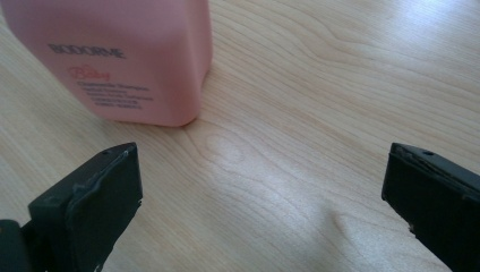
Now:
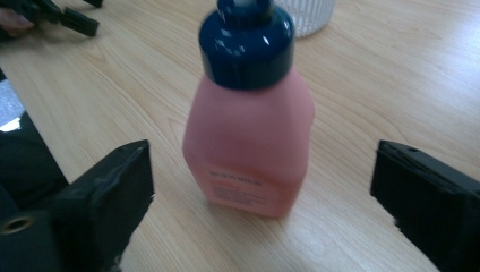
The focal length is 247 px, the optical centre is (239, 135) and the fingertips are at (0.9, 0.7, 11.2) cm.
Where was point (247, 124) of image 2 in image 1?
out of view
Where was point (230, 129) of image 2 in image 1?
out of view
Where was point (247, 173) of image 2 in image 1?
[95, 35]
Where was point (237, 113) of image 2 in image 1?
out of view
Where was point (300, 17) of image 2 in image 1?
out of view
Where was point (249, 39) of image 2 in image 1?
out of view
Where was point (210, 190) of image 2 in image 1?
[84, 96]
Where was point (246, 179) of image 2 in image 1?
[100, 49]
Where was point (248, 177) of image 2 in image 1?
[100, 44]
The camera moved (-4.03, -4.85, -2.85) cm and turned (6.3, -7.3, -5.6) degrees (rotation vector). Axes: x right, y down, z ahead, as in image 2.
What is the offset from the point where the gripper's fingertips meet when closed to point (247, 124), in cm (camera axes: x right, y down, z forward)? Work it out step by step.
Same point in image 1: out of view, so can't triangulate
Depth ≈ 10.4 cm
Right of the camera = (x - centre x) · depth / focal length = (247 - 239) · 10.4 / 247 = 0.3 cm
Down from the camera = (y - centre y) · depth / focal length = (124 - 135) · 10.4 / 247 = -0.5 cm
From the fingertips = (right, down, depth) - fingertips = (0.3, -0.5, 10.4) - (0.9, 0.7, 11.2) = (-0.6, -1.2, -0.8) cm
Would the fingertips close on that exact spot? maybe
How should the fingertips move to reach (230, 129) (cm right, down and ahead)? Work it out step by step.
Same point in image 1: out of view, so can't triangulate
Depth ≈ 10.6 cm
Right of the camera = (x - centre x) · depth / focal length = (230 - 239) · 10.6 / 247 = -0.4 cm
Down from the camera = (y - centre y) · depth / focal length = (129 - 135) · 10.6 / 247 = -0.3 cm
From the fingertips = (right, down, depth) - fingertips = (-0.4, -0.3, 10.6) - (0.9, 0.7, 11.2) = (-1.3, -1.0, -0.6) cm
Would the fingertips close on that exact spot? maybe
